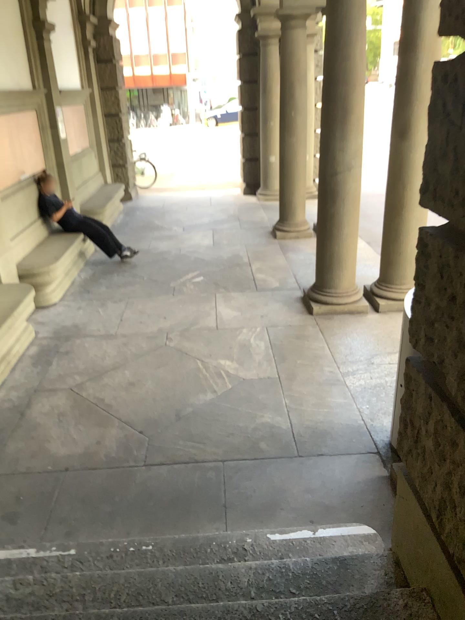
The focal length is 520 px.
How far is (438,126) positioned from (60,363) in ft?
12.5

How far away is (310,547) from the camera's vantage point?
7.89 ft

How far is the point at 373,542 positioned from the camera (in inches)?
97.0

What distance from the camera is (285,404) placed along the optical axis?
12.6ft

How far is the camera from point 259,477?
10.3 feet

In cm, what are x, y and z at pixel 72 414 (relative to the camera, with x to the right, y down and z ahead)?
(-117, 82, 383)

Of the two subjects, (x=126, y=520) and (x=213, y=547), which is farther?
(x=126, y=520)

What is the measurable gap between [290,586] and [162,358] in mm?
2687

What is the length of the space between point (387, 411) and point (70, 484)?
2187 millimetres

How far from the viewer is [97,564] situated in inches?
92.2

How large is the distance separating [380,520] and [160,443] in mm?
1478

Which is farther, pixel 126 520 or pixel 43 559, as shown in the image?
pixel 126 520

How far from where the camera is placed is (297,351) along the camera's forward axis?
15.0ft

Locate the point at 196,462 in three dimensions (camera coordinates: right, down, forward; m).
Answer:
(-0.22, 1.01, 3.28)

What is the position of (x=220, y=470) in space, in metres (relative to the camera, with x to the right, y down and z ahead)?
(-0.07, 1.03, 3.21)

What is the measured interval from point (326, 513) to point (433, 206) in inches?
73.9

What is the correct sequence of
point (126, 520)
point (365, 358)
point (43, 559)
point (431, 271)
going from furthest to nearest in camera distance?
point (365, 358)
point (126, 520)
point (43, 559)
point (431, 271)

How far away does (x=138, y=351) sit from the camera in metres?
4.69

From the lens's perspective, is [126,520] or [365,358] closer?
[126,520]

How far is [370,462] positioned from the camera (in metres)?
3.20

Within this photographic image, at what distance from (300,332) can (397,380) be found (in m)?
1.69

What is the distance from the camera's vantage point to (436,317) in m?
1.73

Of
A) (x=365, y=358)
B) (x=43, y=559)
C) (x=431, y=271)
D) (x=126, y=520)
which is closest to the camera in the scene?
(x=431, y=271)
